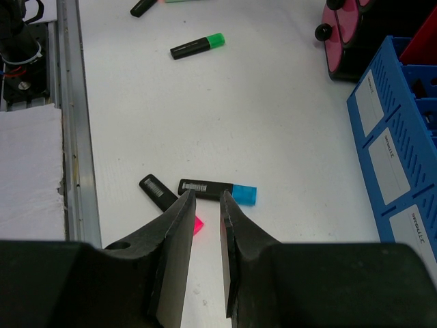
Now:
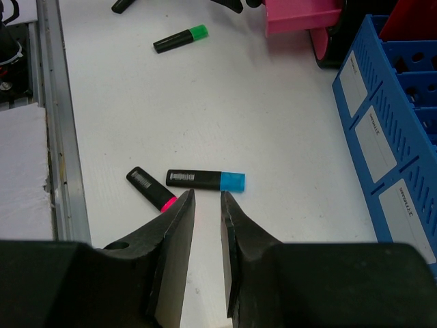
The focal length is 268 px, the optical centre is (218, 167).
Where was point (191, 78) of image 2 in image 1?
[206, 87]
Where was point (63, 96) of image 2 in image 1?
[79, 97]
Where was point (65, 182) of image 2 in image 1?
[78, 185]
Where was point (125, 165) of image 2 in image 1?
[139, 172]
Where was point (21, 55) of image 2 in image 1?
[40, 55]
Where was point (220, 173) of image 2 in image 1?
[231, 186]
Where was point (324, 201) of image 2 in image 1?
[334, 219]
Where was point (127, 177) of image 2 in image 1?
[140, 184]
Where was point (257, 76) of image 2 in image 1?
[272, 88]
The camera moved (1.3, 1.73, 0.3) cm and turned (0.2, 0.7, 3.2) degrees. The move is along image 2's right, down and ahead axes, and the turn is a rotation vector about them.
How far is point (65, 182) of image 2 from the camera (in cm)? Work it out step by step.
Same point in image 1: (78, 185)
Lens distortion: small
With the camera's turn undone = (78, 185) rotated by (-0.2, -0.7, -3.2) degrees = (75, 194)
Shift in y = 194 - 182 = 12 px
Pixels from centre = 194 - 167 = 27 px
Depth = (focal length * move down - pixels from centre * move ahead) / shift = (268 * 1.73 - 27 * 0.3) / 12 = (463.64 - 8.1) / 12 = 455.54 / 12 = 38.0 cm
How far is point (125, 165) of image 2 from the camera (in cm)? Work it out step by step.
Same point in image 1: (139, 172)
Lens distortion: small
With the camera's turn undone = (139, 172) rotated by (-0.2, -0.7, -3.2) degrees = (136, 177)
Shift in y = 177 - 165 = 12 px
Pixels from centre = 177 - 167 = 10 px
Depth = (focal length * move down - pixels from centre * move ahead) / shift = (268 * 1.73 - 10 * 0.3) / 12 = (463.64 - 3) / 12 = 460.64 / 12 = 38.4 cm
